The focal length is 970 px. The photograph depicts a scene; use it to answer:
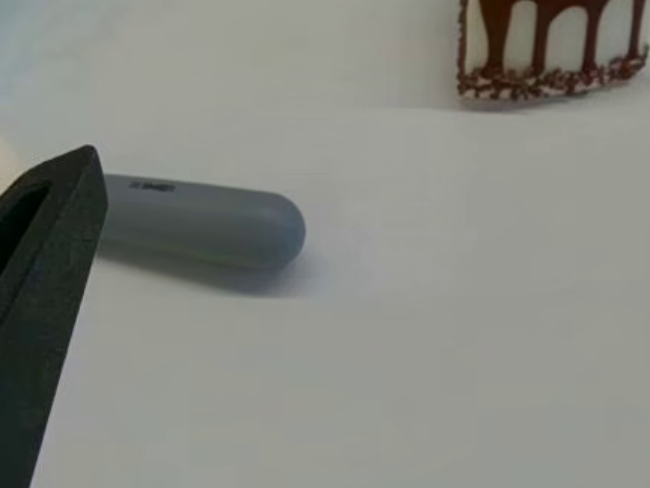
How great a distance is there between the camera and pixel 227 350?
275 millimetres

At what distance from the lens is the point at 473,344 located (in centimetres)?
27.3

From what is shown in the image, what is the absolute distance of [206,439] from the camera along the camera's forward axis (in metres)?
0.252

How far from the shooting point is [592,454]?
243 mm

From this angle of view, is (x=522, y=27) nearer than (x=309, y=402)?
No

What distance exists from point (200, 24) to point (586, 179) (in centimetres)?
18.1

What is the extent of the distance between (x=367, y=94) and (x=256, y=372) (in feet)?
0.471

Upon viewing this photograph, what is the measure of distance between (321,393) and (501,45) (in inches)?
6.07

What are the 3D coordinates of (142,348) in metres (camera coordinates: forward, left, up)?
(0.276, 0.050, -0.029)

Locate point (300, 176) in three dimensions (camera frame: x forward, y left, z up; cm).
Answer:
(33.4, 0.8, 2.3)

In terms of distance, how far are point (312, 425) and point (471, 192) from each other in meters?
0.110

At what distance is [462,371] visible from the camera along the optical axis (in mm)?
265

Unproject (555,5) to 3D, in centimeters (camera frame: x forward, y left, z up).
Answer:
(33.9, -8.3, 8.5)

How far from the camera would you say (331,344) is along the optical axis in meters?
0.275

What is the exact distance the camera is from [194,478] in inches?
9.57

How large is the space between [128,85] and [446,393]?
19.3 cm

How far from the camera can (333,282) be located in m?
0.294

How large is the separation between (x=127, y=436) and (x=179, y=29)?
0.212m

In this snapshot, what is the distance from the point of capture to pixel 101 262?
302 millimetres
